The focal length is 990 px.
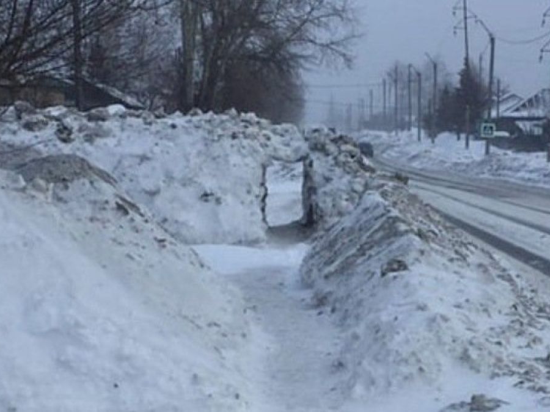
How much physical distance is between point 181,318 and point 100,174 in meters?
2.39

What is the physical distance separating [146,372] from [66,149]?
368 inches

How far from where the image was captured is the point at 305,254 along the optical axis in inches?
461

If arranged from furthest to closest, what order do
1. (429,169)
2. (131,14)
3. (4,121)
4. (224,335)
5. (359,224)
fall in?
(429,169) → (4,121) → (359,224) → (131,14) → (224,335)

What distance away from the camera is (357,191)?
46.6 feet

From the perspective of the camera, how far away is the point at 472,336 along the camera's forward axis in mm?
6412

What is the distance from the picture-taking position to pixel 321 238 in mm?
11273

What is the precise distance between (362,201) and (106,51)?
3242 millimetres

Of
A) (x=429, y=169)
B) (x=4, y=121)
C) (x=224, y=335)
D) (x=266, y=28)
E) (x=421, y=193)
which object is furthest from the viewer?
(x=429, y=169)

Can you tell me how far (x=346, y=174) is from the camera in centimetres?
1465

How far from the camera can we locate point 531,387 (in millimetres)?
5689

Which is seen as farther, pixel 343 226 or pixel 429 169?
pixel 429 169

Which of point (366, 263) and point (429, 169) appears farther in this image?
point (429, 169)

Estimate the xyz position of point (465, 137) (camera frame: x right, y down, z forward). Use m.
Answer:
(13.17, -4.72, 68.18)

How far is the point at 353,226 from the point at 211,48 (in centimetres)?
2597

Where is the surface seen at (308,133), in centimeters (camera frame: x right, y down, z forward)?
(55, -119, 1643)

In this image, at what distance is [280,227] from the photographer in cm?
1581

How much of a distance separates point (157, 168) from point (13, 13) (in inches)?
260

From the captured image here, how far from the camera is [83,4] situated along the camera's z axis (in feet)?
25.9

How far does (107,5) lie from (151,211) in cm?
582

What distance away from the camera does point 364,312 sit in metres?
7.45

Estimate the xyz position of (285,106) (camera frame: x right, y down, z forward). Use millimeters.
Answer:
(637, -5923, 59000)

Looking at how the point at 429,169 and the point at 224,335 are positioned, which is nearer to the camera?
the point at 224,335
